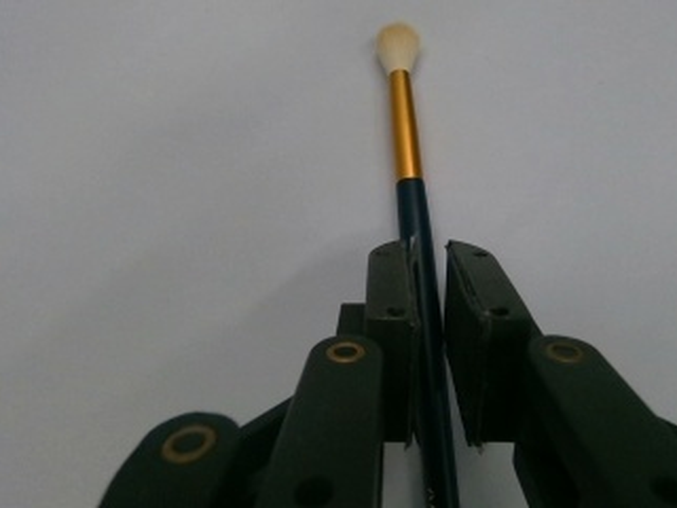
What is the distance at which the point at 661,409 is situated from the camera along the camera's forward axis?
99 mm

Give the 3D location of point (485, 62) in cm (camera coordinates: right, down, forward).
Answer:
(4.5, -5.8, 13.6)

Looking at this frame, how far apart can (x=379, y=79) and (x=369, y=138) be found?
0.069 feet

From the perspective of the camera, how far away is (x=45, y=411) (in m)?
0.108

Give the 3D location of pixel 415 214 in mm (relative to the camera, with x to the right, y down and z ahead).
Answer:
(17, -9, 102)

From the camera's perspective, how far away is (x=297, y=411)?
5.8cm

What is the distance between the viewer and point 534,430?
6.6 centimetres

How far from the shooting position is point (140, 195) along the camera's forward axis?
126 mm

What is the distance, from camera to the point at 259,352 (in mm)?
110

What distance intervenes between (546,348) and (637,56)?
119 mm

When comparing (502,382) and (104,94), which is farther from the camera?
(104,94)

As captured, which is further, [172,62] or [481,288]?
[172,62]

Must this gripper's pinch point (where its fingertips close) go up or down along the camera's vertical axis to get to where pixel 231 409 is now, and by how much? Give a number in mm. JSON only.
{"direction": "down", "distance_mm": 27}

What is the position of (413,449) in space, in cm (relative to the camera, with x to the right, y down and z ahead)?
(1.5, 3.8, 8.7)

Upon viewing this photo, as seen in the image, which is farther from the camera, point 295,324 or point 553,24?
point 553,24

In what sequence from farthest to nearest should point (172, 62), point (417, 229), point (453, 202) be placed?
point (172, 62), point (453, 202), point (417, 229)

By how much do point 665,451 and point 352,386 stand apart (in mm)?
37

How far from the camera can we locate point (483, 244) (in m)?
0.116

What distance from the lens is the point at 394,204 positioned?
0.397ft

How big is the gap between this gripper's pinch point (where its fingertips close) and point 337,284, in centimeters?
2.0

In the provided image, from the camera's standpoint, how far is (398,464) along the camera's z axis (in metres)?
0.086

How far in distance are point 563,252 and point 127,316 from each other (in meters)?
0.109

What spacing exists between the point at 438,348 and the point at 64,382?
0.085 meters

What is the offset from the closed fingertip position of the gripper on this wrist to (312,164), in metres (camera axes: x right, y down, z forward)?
(-0.027, -0.032, 0.015)

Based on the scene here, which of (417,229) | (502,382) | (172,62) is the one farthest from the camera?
(172,62)

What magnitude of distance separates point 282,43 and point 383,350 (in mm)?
110

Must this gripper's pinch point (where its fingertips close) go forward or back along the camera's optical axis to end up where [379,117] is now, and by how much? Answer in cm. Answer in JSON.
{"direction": "forward", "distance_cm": 1.9}
